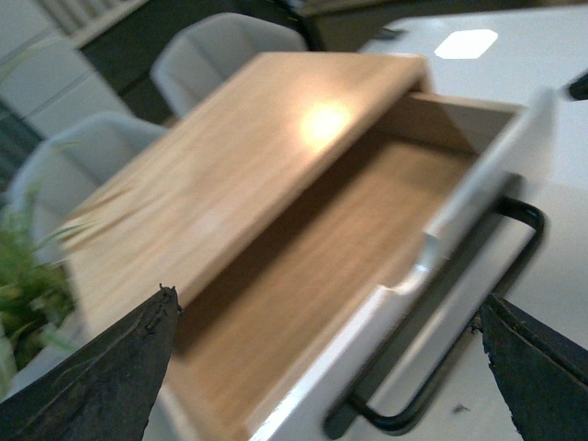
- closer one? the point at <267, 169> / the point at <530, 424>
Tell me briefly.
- the point at <530, 424>
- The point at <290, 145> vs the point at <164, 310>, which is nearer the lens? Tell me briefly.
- Should be the point at <164, 310>.
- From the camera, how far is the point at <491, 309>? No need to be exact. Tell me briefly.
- 9 centimetres from the camera.
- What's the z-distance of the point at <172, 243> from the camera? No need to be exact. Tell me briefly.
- Roughly 32 centimetres.
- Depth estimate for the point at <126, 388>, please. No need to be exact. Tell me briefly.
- Roughly 8 centimetres from the viewpoint.
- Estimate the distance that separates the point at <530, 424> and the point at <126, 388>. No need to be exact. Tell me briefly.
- Estimated: 9 centimetres.
